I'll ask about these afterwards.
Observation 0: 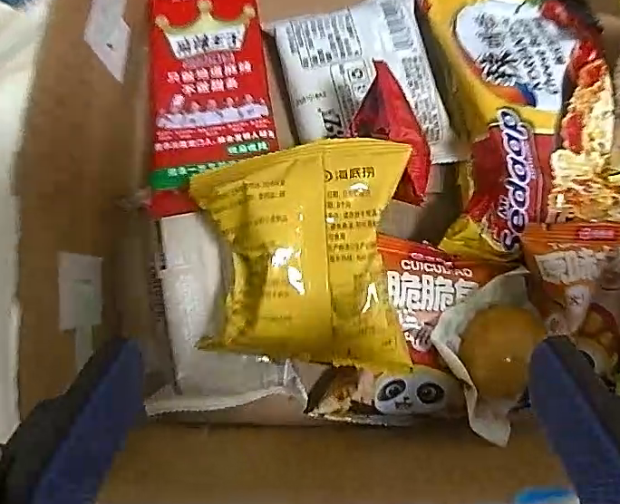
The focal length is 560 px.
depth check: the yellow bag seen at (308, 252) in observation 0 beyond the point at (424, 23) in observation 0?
No
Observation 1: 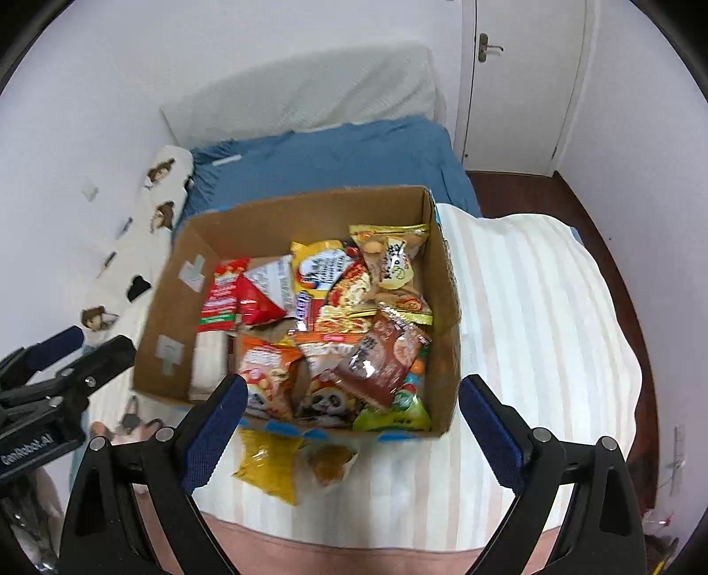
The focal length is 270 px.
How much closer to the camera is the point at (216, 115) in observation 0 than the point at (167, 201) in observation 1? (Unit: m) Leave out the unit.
0.737
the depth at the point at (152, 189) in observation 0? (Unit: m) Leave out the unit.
0.242
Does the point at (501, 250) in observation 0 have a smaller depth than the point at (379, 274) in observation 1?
Yes
